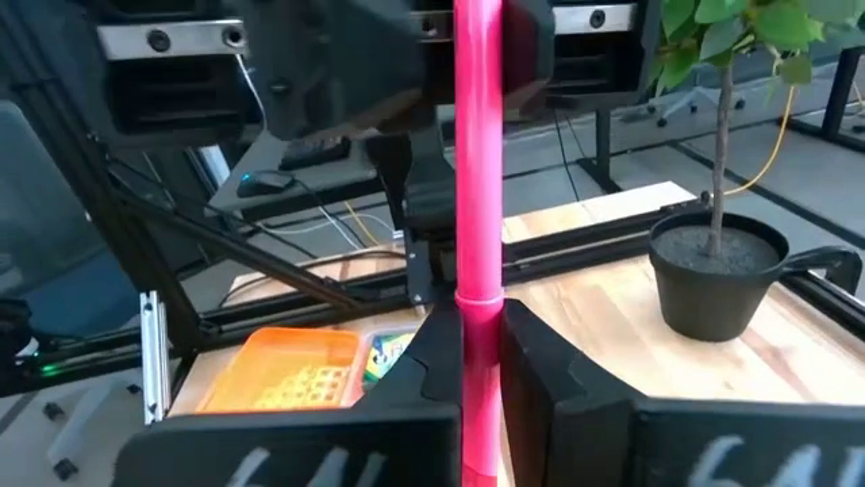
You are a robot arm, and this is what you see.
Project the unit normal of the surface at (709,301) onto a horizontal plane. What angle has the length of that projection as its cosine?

12°

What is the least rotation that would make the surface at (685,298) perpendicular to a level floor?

12°

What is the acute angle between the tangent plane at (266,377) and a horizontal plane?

6°

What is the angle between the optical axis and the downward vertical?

59°

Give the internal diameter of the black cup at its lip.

11.8cm

